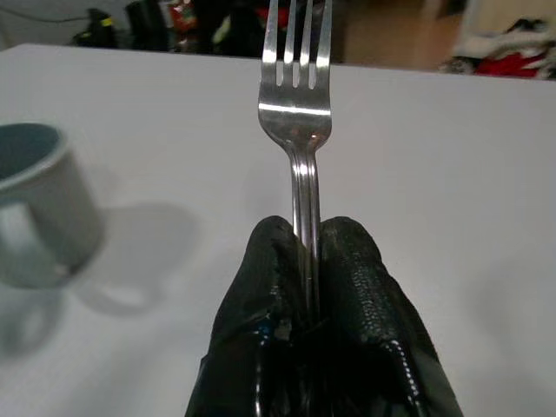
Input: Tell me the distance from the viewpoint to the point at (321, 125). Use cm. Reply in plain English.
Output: The range from the camera to the point at (321, 125) is 12.0 centimeters.
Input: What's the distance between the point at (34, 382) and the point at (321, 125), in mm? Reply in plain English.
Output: The point at (34, 382) and the point at (321, 125) sit about 179 millimeters from each other.
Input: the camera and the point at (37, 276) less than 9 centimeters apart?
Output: No.
